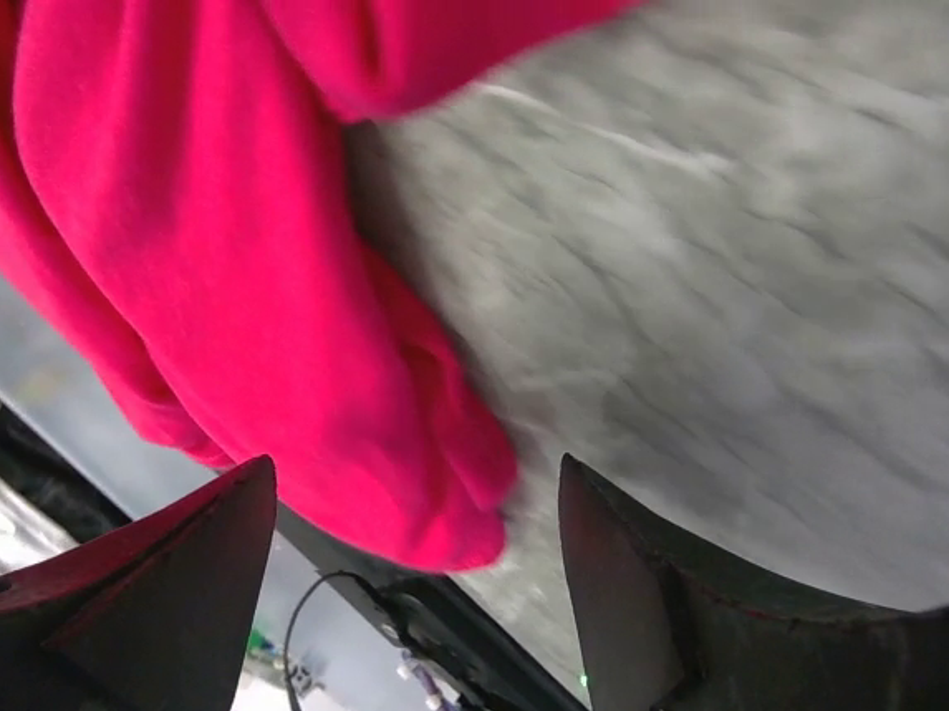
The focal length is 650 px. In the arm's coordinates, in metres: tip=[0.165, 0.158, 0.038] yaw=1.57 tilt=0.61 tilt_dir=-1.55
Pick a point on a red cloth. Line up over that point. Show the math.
Red cloth: at (138, 153)
Spot straight below the gripper: (461, 419)
Gap right in the picture ≈ -0.070 m
Gap up in the picture ≈ 0.056 m
Picture right, in the arm's axes = (cos(yaw), sin(yaw)) = (cos(1.57), sin(1.57)) = (0.001, 1.000)
Picture up, in the arm's axes = (-sin(yaw), cos(yaw)) = (-1.000, 0.001)
Move = gap right × picture right + gap up × picture up = -0.070 × (0.001, 1.000) + 0.056 × (-1.000, 0.001) = (-0.056, -0.070) m
New position = tip + move = (0.165, 0.158) + (-0.056, -0.070) = (0.109, 0.088) m
Length of the move = √((-0.056)² + (-0.070)²) = 0.090 m
Lined up before moving (within 0.02 m)? 0.090 ≥ 0.02, so no
